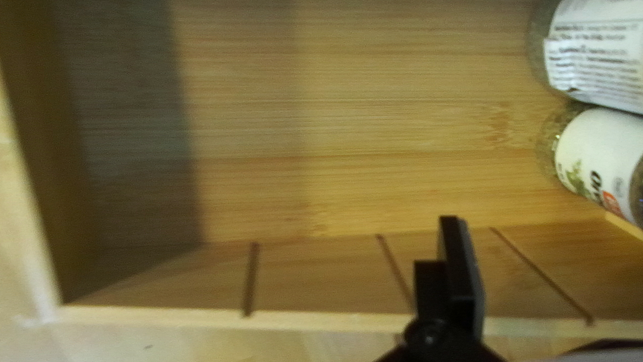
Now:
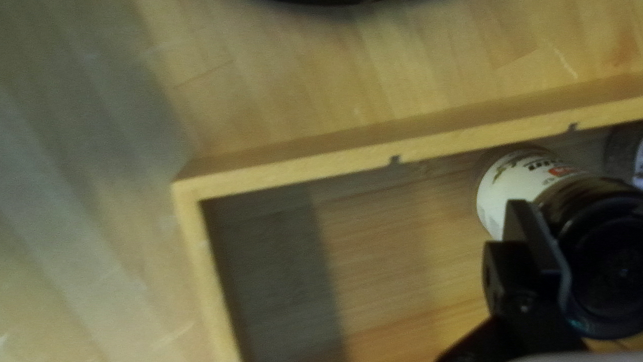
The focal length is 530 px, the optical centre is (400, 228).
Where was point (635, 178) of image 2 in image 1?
[547, 42]
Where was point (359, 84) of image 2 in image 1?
out of view
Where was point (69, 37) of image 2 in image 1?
out of view
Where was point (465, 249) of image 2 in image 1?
[348, 94]
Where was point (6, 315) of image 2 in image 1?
out of view
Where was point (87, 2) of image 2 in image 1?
out of view
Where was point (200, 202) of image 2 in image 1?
out of view
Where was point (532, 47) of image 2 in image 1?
out of view
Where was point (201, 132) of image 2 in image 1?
out of view
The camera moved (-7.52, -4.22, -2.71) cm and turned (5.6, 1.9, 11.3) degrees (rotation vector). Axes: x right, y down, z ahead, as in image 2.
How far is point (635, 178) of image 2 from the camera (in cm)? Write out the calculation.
In image 1: (547, 42)
Lens distortion: small
Corrected for the turn = (547, 42) rotated by (-5.6, -1.9, -11.3) degrees = (491, 77)
Shift in x = 491 - 635 = -144 px
Pixels from centre = 491 - 400 = 91 px
Depth = (focal length · move right - pixels from centre · move ahead) / shift = (530 · (-7.52) - 91 · (-2.71)) / (-144) = (-3985.6 - (-246.61)) / (-144) = -3738.99 / (-144) = 26.0 cm
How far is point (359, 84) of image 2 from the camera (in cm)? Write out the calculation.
In image 1: out of view, so can't triangulate
Estimated depth ≈ 25.0 cm
